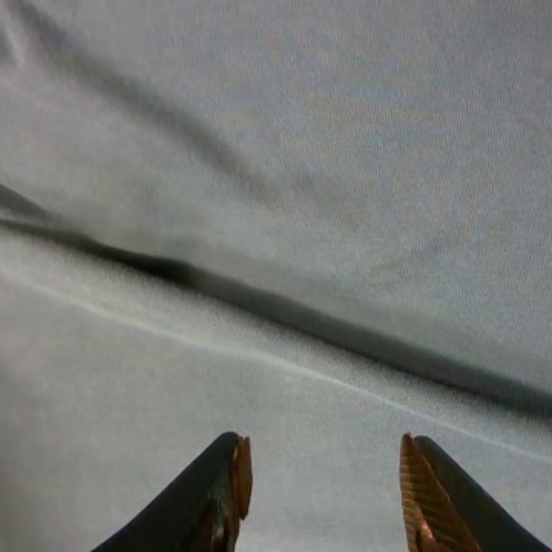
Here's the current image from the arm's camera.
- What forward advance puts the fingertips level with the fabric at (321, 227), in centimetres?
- Around 12.8 centimetres
